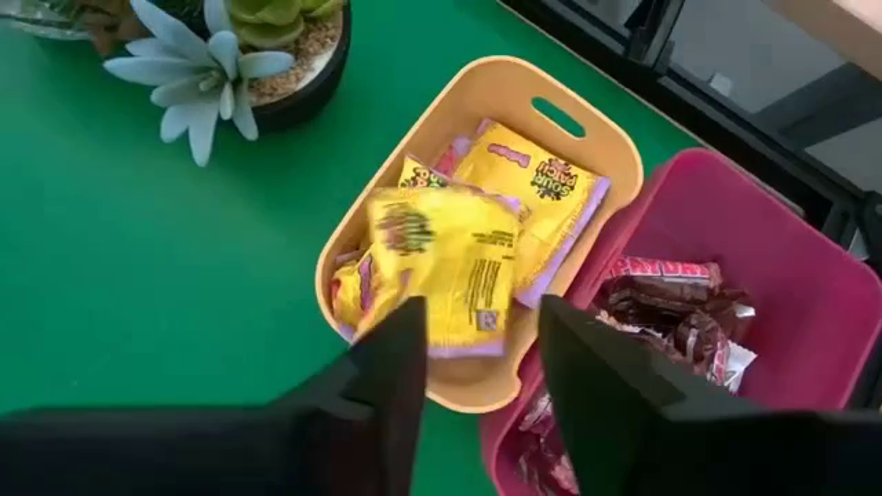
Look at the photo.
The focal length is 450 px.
Camera view: the orange bin at (605,124) left or right of the gripper? Right
The yellow packet at (441,269) or the red bin at (813,276): which one is nearer the fingertips? The yellow packet
Which vertical adjustment, up or down in the camera picture, aims the jaws straight at the orange bin at (605,124)? Up
What forward advance puts the fingertips level with the orange bin at (605,124)? 13.2 centimetres
